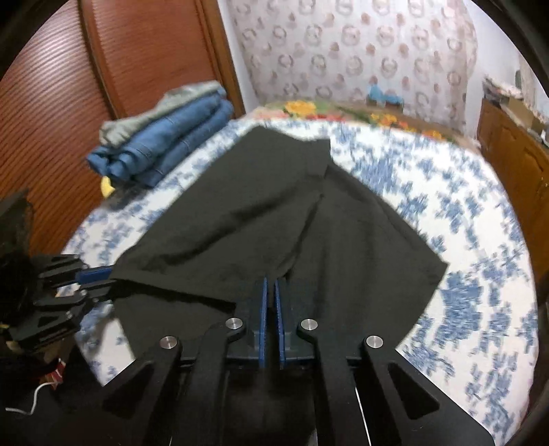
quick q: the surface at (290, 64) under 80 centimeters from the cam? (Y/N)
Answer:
N
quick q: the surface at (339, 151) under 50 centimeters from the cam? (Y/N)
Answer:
Y
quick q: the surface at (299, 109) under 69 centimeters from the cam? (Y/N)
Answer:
N
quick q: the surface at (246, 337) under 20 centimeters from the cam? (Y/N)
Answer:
Y
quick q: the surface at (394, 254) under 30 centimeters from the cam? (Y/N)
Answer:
Y
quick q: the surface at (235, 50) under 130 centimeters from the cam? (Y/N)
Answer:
N
